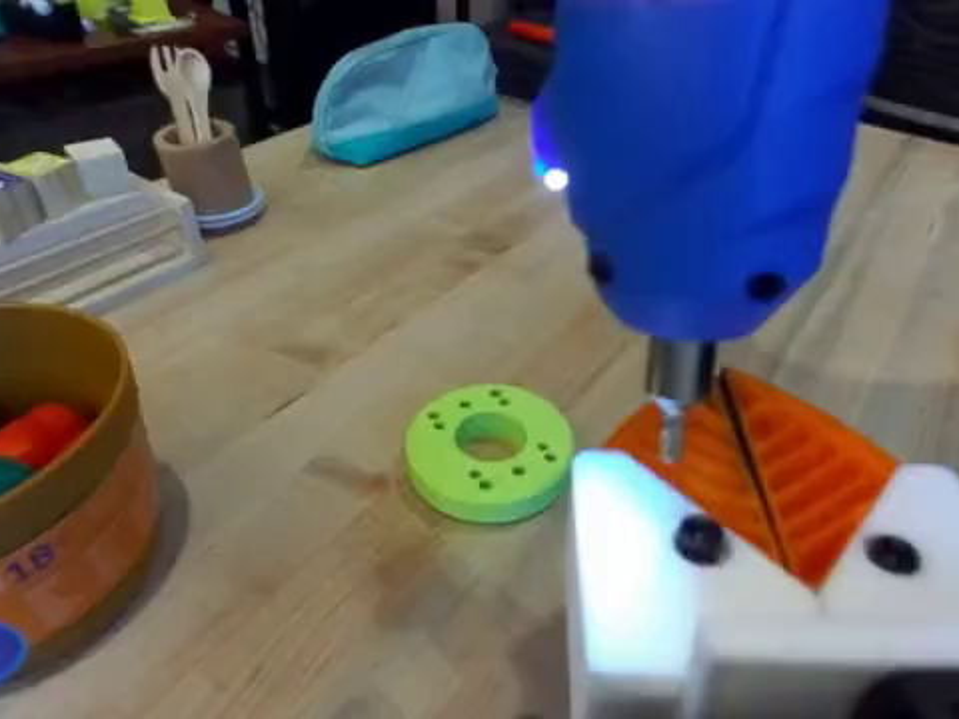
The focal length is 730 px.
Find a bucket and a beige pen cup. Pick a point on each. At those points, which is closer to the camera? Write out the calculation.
Bucket: pixel (42, 522), depth ≈ 24.8 cm
Beige pen cup: pixel (204, 170), depth ≈ 54.4 cm
Compare the depths: 24.8 < 54.4
Answer: bucket
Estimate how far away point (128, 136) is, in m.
2.515
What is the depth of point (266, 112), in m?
2.535
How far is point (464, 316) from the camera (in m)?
0.500
